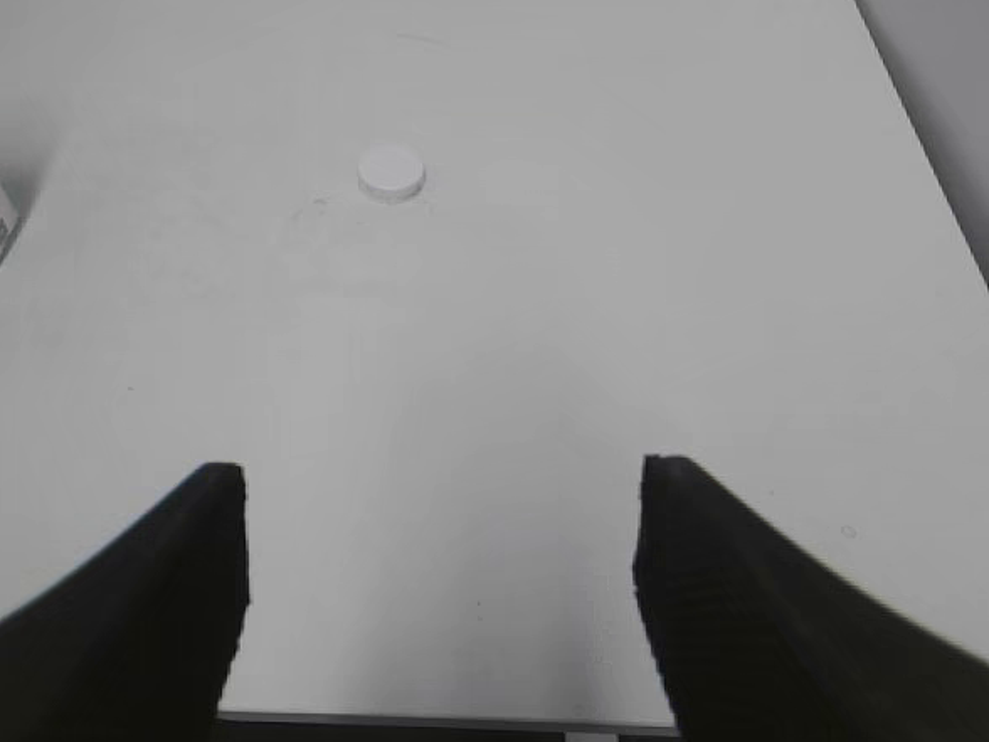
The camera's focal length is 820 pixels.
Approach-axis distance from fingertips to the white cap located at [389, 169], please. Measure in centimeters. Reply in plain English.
Only counting the approach direction, the white cap located at [389, 169] is forward of the fingertip plane by 36.7 centimeters.
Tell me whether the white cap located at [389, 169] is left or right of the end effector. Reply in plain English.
To center on the white cap located at [389, 169], the arm must translate left.
